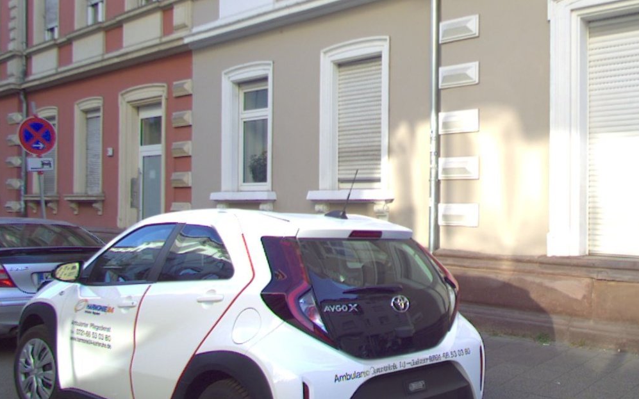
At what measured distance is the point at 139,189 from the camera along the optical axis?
13.5m

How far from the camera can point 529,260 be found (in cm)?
649

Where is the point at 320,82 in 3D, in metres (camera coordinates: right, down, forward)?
(0.04, -1.64, 9.25)

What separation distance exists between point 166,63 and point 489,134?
733cm

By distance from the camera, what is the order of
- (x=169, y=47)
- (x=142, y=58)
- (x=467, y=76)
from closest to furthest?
(x=467, y=76)
(x=169, y=47)
(x=142, y=58)

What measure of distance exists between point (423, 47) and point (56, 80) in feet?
33.9

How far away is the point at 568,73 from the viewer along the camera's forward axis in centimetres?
627

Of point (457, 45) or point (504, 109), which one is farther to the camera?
point (457, 45)

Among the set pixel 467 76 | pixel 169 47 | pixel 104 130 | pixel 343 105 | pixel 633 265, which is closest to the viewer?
pixel 633 265

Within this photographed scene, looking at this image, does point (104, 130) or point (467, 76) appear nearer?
point (467, 76)

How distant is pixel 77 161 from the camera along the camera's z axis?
49.5ft

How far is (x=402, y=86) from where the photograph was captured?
8.19 metres

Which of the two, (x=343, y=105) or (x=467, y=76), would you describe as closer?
(x=467, y=76)

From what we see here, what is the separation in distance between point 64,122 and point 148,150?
338 centimetres

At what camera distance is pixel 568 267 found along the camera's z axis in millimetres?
6216

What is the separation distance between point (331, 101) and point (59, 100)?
9049 millimetres

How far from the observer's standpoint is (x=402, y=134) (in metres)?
8.15

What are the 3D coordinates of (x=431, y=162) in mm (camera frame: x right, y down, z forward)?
(1395, -452, 7847)

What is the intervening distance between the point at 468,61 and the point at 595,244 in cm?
247

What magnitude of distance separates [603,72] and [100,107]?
10.9 meters

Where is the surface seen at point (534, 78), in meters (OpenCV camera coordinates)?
(2.29, -1.26, 6.56)

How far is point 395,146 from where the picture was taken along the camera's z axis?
827 centimetres

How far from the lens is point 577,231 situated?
6.24m
